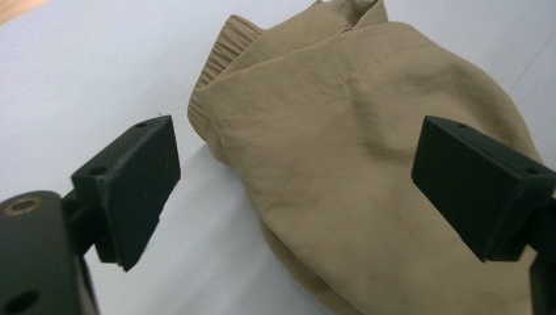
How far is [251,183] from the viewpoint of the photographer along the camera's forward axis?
0.395 ft

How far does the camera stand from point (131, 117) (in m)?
0.19

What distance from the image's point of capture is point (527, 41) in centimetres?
24.4

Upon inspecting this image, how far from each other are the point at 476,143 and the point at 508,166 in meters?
0.01

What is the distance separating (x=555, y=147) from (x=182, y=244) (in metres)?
0.27

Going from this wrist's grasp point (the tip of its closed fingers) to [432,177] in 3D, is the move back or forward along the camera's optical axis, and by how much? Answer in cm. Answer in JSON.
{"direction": "back", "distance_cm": 1.7}

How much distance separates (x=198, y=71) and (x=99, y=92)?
0.07 metres

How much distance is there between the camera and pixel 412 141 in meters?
0.13

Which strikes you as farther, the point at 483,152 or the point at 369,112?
the point at 369,112

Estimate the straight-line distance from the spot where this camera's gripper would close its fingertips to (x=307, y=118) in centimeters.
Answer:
2.1

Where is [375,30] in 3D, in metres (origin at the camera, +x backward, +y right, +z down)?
(-0.130, 0.045, -0.058)

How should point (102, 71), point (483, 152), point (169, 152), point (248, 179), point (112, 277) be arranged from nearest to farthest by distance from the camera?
point (483, 152) → point (169, 152) → point (248, 179) → point (112, 277) → point (102, 71)

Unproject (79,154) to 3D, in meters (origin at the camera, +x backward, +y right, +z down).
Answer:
(-0.177, -0.125, -0.002)

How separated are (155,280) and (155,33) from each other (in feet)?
0.56

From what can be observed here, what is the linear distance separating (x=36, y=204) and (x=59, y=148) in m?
0.14

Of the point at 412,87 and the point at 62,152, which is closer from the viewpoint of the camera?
the point at 412,87

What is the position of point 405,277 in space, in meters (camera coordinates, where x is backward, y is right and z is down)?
(-0.122, 0.055, 0.051)

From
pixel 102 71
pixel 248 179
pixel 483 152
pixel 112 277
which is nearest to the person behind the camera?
pixel 483 152

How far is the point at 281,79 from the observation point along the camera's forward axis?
119mm

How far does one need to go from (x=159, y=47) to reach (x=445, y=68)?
18.6 centimetres

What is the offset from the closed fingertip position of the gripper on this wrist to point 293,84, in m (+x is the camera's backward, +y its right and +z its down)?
(-0.013, 0.002, -0.026)

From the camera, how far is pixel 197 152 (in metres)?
0.18

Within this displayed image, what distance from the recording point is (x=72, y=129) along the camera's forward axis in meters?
0.18

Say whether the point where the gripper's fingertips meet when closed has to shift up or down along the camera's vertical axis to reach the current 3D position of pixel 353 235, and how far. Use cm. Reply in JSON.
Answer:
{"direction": "down", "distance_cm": 3.8}

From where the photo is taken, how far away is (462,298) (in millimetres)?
122

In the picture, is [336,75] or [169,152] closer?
[169,152]

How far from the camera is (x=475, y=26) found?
0.24m
